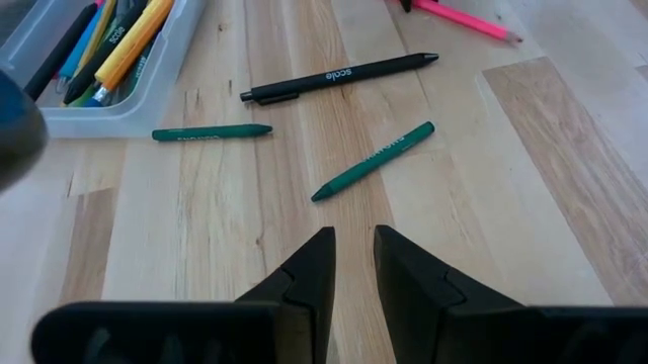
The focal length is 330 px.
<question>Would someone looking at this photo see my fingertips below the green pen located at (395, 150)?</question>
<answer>yes</answer>
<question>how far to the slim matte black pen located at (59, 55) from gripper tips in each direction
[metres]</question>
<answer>left by 0.236 meters, then up by 0.065 meters, then forward by 0.197 meters</answer>
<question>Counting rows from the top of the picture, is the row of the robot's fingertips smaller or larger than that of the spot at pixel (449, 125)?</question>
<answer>larger</answer>
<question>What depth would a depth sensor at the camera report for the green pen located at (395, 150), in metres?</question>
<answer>0.201 meters</answer>
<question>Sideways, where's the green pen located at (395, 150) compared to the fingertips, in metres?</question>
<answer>right by 0.032 meters</answer>
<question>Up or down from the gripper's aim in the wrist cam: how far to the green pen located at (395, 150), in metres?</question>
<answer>up by 0.007 meters</answer>
